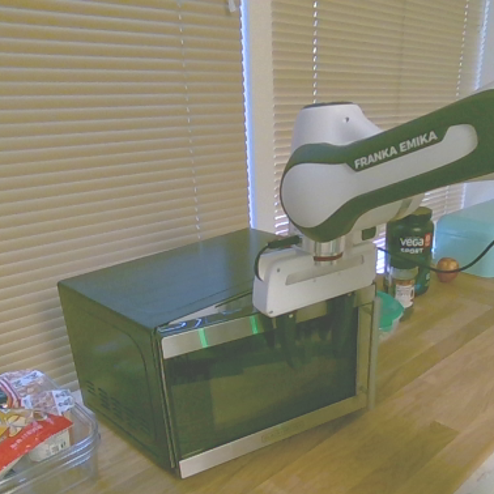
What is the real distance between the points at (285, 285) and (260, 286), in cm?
3.2
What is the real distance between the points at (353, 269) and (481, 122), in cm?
34.9
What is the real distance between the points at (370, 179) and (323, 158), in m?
0.06
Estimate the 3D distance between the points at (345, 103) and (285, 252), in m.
0.19
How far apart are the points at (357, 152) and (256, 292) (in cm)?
25.1
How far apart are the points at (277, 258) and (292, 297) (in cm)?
5.9
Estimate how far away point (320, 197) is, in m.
0.51
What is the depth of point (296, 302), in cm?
69.2
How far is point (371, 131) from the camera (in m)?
0.59
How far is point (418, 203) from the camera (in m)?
0.60
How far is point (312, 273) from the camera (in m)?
0.70
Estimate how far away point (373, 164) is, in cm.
47.2
